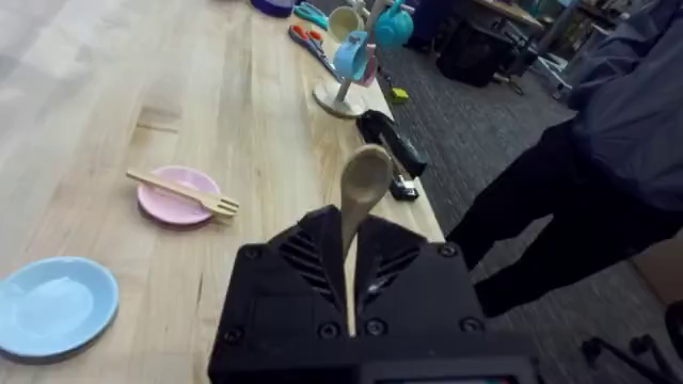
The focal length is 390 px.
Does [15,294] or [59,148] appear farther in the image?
[59,148]

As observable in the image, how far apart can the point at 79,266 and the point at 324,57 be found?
0.603 m

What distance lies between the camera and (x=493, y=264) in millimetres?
1967

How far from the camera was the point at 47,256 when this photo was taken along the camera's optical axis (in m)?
0.318

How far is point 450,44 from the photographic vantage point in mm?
3605

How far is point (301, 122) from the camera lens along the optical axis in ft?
1.991

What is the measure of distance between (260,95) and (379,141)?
0.200m

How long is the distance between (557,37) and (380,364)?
596.0 centimetres

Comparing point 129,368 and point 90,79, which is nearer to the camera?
point 129,368

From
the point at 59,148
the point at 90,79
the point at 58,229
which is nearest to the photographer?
the point at 58,229

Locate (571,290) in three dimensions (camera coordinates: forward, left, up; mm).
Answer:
(2127, -1229, -570)

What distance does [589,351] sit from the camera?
180.8cm

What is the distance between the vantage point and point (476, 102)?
3561mm

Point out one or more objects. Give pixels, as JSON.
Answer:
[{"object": "wooden spoon", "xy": [366, 181]}]

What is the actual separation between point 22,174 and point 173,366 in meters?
0.231

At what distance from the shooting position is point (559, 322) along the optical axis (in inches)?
74.77

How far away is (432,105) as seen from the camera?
310.9 centimetres

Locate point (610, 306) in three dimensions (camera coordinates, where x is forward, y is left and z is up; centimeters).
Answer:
(217.2, -147.6, -67.2)
